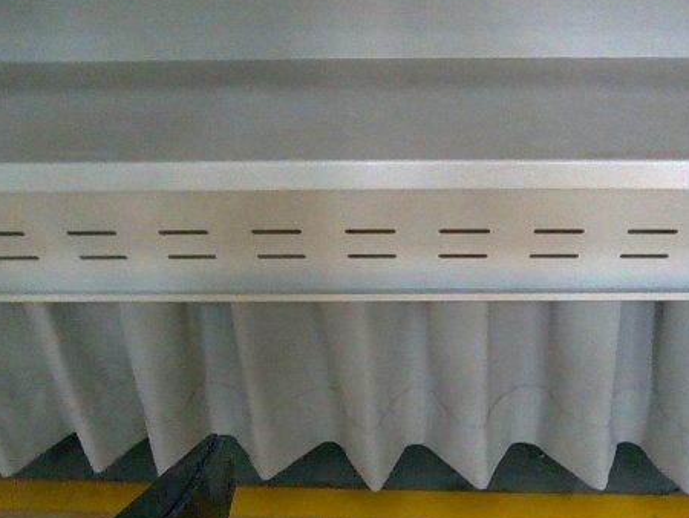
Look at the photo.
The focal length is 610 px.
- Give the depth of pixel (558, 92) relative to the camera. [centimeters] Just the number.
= 48.7
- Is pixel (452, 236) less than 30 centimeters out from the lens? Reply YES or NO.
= NO
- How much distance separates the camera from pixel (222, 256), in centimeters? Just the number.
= 65.7
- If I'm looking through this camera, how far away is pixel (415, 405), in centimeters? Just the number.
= 73.3
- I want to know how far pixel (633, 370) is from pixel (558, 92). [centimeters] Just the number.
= 41.7
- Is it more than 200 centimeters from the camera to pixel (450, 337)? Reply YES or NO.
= NO
